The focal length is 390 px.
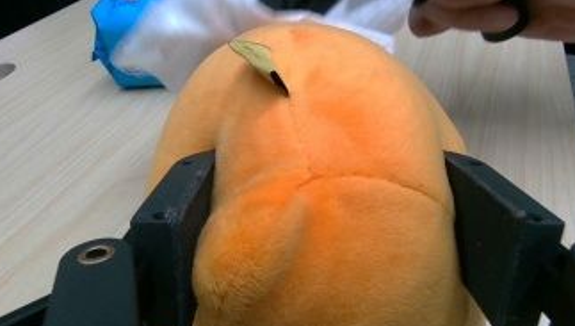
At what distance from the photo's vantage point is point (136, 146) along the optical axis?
27.0 centimetres

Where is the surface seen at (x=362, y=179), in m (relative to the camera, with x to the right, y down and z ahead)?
(0.015, 0.003, 0.078)

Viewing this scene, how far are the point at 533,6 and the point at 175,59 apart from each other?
0.576 feet

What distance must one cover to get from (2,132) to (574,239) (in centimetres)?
38.8

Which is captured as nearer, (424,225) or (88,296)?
(88,296)

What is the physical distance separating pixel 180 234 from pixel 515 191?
0.219 feet

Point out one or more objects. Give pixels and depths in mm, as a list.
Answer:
- wipe (209, 24): 157 mm
- little tan tag (259, 57): 92 mm

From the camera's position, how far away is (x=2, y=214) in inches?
9.33

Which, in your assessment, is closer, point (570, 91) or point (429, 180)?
point (429, 180)

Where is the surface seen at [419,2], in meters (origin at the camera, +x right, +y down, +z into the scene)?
(0.067, -0.082, 0.193)

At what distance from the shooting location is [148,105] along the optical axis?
0.31 meters

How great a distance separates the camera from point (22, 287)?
19.5cm

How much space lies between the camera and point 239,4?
0.496 feet

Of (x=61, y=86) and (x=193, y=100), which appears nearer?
(x=193, y=100)

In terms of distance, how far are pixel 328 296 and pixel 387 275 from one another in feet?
0.04

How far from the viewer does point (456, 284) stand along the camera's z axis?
82mm

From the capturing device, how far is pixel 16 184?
10.15 inches

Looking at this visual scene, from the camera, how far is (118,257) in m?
0.07
